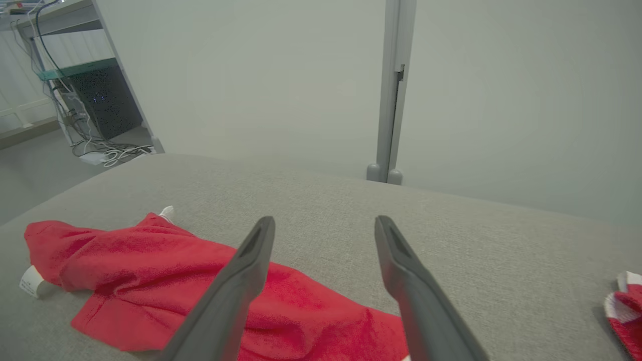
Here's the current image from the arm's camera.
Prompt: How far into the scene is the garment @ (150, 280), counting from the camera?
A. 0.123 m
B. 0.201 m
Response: B.

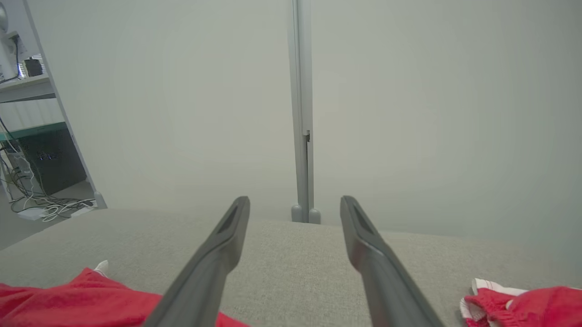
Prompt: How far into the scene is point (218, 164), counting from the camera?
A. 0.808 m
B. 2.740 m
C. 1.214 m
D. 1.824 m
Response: A.

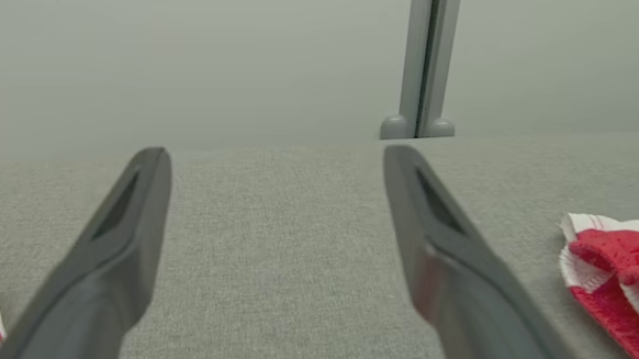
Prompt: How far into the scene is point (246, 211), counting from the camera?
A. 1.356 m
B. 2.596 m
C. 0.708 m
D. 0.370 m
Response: D.

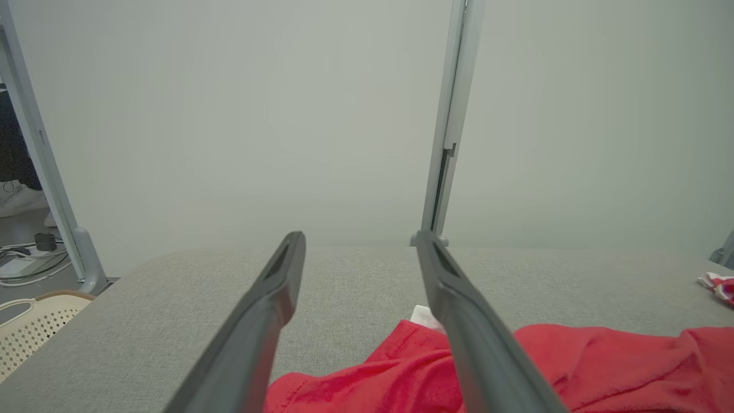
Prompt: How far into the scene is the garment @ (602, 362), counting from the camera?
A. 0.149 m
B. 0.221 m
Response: B.

